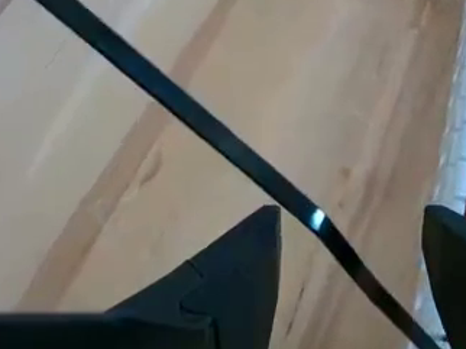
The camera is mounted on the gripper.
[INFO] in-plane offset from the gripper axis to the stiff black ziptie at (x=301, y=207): left 1 centimetre, down 3 centimetres
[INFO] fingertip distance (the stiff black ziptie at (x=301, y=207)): 9 centimetres
